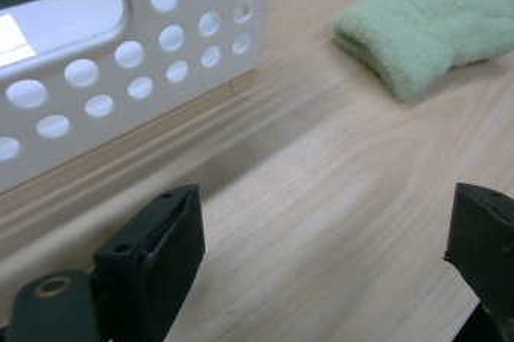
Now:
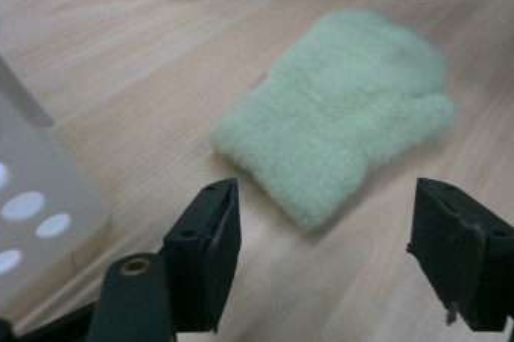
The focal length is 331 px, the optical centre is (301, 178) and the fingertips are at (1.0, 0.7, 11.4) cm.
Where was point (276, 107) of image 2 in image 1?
[388, 5]
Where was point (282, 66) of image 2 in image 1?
out of view
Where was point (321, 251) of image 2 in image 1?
[411, 115]
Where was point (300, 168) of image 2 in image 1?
[406, 47]
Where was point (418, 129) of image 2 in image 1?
[493, 41]
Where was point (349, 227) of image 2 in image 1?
[431, 105]
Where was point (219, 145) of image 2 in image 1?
[345, 24]
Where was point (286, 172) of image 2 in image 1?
[396, 46]
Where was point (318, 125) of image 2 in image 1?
[419, 22]
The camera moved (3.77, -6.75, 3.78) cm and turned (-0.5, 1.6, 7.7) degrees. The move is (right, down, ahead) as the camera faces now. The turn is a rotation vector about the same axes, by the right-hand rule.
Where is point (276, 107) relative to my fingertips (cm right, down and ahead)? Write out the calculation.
Match in image 1: (388, 5)
Lens distortion: small
Corrected for the turn = (388, 5) rotated by (0.5, -1.6, -7.7) degrees = (355, -7)
Shift in y = -7 - 107 = -114 px
Pixels from centre = -7 - 178 = -185 px
Depth = (focal length · move down - pixels from centre · move ahead) / shift = (331 · (-6.75) - (-185) · 3.78) / (-114) = (-2234.25 - (-699.3)) / (-114) = -1534.95 / (-114) = 13.5 cm
Right of the camera = (x - centre x) · depth / focal length = (276 - 301) · 13.5 / 331 = -1.0 cm
Down from the camera = (y - centre y) · depth / focal length = (107 - 178) · 13.5 / 331 = -2.9 cm
Offset = (right, down, depth) - fingertips = (-1.0, -2.9, 13.5) - (1.0, 0.7, 11.4) = (-2.0, -3.6, 2.1) cm
Between the fingers? no
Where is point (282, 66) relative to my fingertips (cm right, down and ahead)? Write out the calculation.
Match in image 1: out of view, so can't triangulate
Estimated depth ≈ 14.3 cm
Right of the camera = (x - centre x) · depth / focal length = (282 - 301) · 14.3 / 331 = -0.8 cm
Down from the camera = (y - centre y) · depth / focal length = (66 - 178) · 14.3 / 331 = -4.8 cm
Offset = (right, down, depth) - fingertips = (-0.8, -4.8, 14.3) - (1.0, 0.7, 11.4) = (-1.8, -5.5, 2.9) cm
Between the fingers? no
